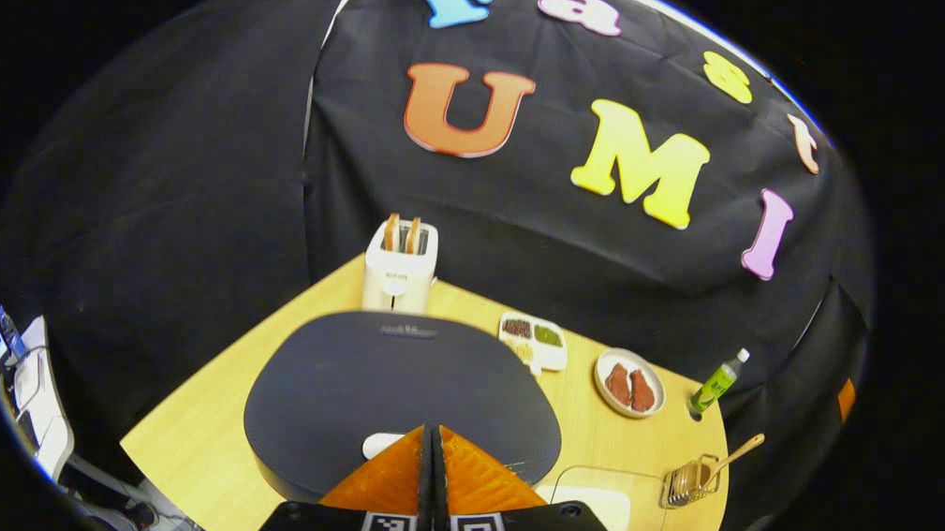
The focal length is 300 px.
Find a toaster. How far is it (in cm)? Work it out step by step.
Position in the image: (401, 264)
Edge pixels: (364, 261), (435, 268)
Apparent size = √((435 − 364)² + (268 − 261)²) = 71 px
Physical size ≈ 11.0 cm
Distance = focal length × physical size ÷ apparent size = 300 × 11.0 ÷ 71 = 46.5 cm
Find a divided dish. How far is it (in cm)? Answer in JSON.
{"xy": [531, 341], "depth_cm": 57.0}
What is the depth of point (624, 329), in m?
0.72
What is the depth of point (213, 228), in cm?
56.7
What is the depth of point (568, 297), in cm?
73.8
